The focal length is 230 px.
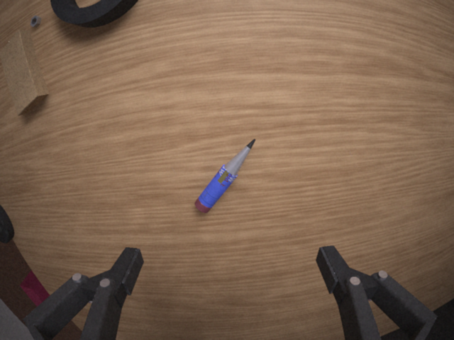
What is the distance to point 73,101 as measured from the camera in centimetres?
19.7

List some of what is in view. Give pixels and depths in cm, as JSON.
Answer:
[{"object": "marker", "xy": [222, 181], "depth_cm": 21.1}, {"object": "nut", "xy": [35, 19], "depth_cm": 15.3}]

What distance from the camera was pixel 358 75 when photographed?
0.615 ft

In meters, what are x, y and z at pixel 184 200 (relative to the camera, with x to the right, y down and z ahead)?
(-0.045, 0.032, 0.239)

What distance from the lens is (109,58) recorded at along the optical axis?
18.2 cm

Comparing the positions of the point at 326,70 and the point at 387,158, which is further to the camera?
the point at 387,158

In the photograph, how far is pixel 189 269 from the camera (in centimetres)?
28.0

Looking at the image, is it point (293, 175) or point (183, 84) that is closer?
point (183, 84)

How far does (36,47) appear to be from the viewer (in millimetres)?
169

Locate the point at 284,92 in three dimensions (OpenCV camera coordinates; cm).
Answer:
(5.4, -7.2, 19.7)

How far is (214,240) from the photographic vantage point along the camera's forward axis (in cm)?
26.0

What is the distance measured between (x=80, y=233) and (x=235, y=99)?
273 millimetres

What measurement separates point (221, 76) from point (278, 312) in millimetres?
363

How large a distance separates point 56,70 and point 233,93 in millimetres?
197

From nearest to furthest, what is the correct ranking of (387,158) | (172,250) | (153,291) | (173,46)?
1. (173,46)
2. (387,158)
3. (172,250)
4. (153,291)

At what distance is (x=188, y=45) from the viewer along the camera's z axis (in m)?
0.181

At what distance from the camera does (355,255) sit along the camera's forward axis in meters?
0.276

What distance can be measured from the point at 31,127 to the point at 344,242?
1.426 feet
